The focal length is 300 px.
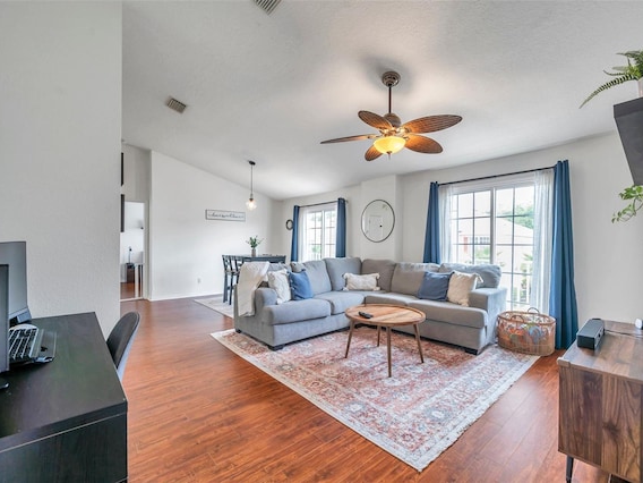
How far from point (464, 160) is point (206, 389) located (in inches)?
167

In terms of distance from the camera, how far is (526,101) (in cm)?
285

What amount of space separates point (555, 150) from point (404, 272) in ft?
7.93

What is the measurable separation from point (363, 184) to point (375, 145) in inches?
124

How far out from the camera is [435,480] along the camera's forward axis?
1.54m

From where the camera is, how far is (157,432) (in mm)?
1903

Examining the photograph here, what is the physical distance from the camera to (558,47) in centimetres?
219

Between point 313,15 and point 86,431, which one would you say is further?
point 313,15

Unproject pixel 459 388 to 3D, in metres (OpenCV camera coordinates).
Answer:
(1.15, 1.22, 2.48)

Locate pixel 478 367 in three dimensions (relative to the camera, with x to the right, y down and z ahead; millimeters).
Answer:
(1516, 1220, 2865)

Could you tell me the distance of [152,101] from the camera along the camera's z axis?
396cm

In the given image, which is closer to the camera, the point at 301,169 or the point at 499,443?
the point at 499,443

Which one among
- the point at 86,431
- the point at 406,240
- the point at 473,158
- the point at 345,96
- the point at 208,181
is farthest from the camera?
the point at 208,181

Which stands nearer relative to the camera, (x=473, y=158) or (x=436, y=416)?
(x=436, y=416)

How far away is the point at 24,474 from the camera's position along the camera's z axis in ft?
2.16

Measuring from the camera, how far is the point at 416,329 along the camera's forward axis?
2.91 m

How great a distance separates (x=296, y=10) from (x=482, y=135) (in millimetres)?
2532

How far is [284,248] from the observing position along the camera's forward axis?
787cm

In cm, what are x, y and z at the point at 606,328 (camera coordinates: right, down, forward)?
(177, 54, 184)

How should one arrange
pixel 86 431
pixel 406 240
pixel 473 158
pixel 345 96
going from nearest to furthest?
pixel 86 431 → pixel 345 96 → pixel 473 158 → pixel 406 240

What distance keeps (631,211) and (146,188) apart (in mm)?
7446

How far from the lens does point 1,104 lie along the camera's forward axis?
1800mm

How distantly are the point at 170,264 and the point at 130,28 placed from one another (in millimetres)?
4558
